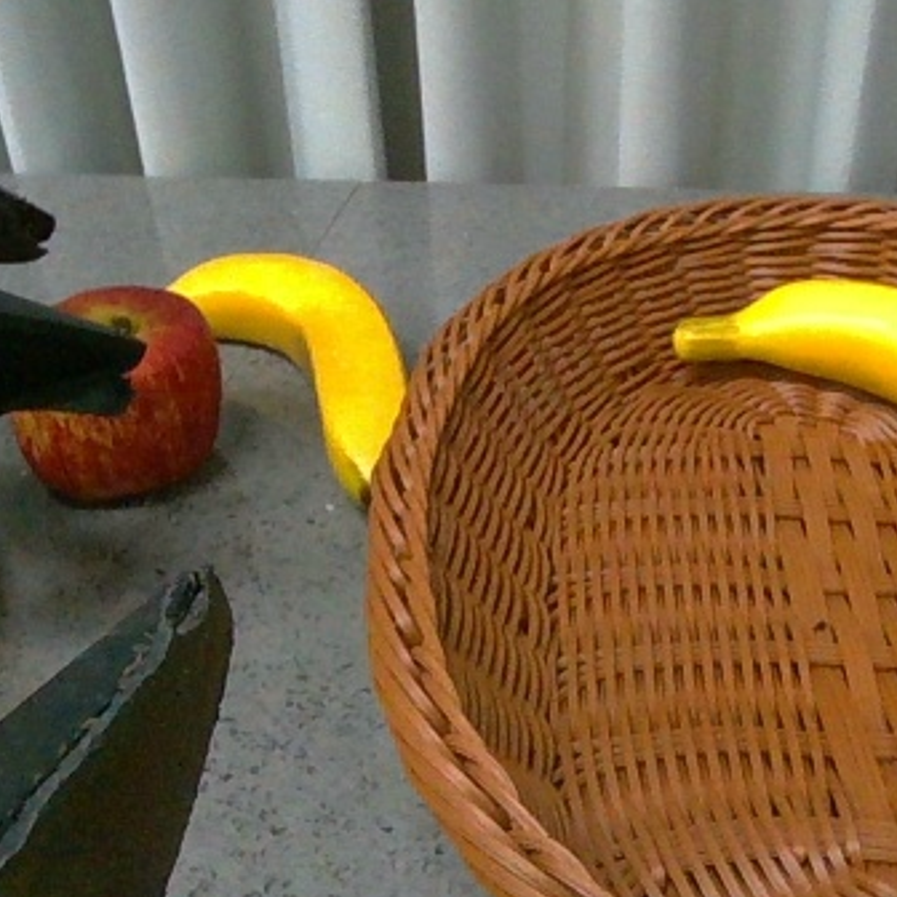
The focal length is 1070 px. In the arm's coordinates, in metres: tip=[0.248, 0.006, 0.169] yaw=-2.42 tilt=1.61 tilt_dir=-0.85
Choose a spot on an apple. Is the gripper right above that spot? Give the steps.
Apple: at (140, 452)
Going straight down, the gripper lands: below the picture
Gap right in the picture ≈ -0.144 m
Gap up in the picture ≈ 0.216 m
Picture right, in the arm's axes = (cos(yaw), sin(yaw)) = (cos(-2.42), sin(-2.42)) = (-0.751, -0.661)
Picture up, in the arm's axes = (-sin(yaw), cos(yaw)) = (0.661, -0.751)
Move = gap right × picture right + gap up × picture up = -0.144 × (-0.751, -0.661) + 0.216 × (0.661, -0.751) = (0.251, -0.067) m
New position = tip + move = (0.248, 0.006) + (0.251, -0.067) = (0.499, -0.061) m
Length of the move = √(0.251² + (-0.067)²) = 0.260 m
Lined up (within 0.02 m)? 0.260 ≥ 0.02, so no
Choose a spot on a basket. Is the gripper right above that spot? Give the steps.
Basket: at (708, 724)
Going straight down, the gripper lands: below the picture
Gap right in the picture ≈ 0.030 m
Gap up in the picture ≈ 0.116 m
Picture right, in the arm's axes = (cos(yaw), sin(yaw)) = (cos(-2.42), sin(-2.42)) = (-0.751, -0.661)
Picture up, in the arm's axes = (-sin(yaw), cos(yaw)) = (0.661, -0.751)
Move = gap right × picture right + gap up × picture up = 0.030 × (-0.751, -0.661) + 0.116 × (0.661, -0.751) = (0.054, -0.107) m
New position = tip + move = (0.248, 0.006) + (0.054, -0.107) = (0.302, -0.101) m
Length of the move = √(0.054² + (-0.107)²) = 0.120 m
Lined up (within 0.02 m)? 0.120 ≥ 0.02, so no
